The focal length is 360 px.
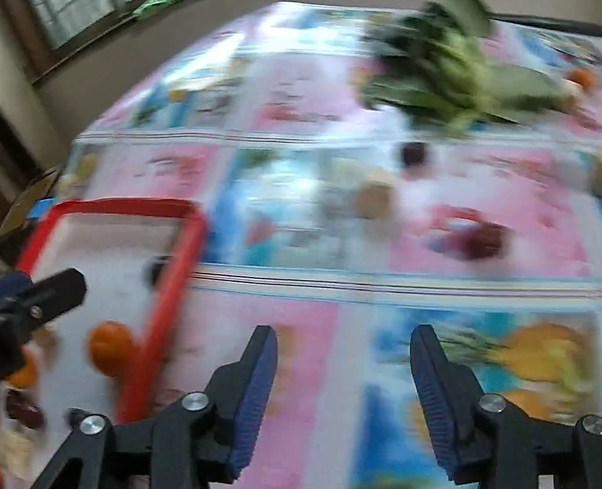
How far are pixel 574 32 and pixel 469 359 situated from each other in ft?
1.697

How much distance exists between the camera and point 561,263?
163 mm

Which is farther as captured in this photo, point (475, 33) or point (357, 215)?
point (475, 33)

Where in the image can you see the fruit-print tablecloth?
(520,270)

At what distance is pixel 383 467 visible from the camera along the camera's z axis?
0.134m

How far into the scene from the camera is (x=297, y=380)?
0.174 metres

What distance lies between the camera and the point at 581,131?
21.8 cm

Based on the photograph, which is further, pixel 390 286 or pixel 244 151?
pixel 244 151

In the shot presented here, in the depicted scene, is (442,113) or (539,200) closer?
(539,200)

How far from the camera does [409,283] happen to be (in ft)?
0.617

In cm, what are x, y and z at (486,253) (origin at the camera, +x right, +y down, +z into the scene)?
(10.3, 0.5, 18.1)

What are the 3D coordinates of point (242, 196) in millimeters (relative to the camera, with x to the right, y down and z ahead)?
(-47, -37, 277)

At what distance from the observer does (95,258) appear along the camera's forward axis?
0.273m

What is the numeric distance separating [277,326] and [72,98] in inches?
72.24

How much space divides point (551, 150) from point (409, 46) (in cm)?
17.2

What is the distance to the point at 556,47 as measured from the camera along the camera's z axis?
0.306m

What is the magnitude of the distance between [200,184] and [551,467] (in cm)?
30.1

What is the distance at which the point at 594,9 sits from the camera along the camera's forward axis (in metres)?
0.663
